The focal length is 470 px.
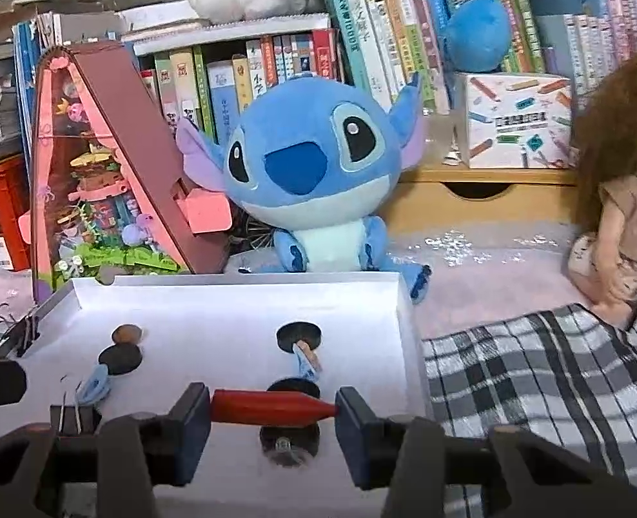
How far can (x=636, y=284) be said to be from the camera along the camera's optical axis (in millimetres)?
348

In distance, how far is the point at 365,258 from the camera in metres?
0.38

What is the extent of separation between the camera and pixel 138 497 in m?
0.06

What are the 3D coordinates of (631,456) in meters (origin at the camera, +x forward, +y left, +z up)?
(0.220, -0.187, -0.111)

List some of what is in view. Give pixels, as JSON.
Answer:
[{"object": "red stick", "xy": [270, 406]}]

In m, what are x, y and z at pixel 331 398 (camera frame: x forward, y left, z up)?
(0.290, -0.009, -0.086)

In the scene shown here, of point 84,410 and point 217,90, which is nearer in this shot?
point 84,410

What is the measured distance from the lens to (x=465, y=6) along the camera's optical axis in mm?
415

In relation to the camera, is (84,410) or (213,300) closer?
(84,410)

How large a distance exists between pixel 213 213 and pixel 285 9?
229mm

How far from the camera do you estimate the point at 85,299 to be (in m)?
0.40

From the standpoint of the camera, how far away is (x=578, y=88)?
42.6 centimetres

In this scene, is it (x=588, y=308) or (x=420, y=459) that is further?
(x=588, y=308)

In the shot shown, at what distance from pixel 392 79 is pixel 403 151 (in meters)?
0.14

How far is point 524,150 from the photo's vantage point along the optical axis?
0.45 meters

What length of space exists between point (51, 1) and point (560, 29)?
575 mm

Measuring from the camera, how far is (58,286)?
41.0 centimetres

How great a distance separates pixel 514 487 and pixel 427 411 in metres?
0.18
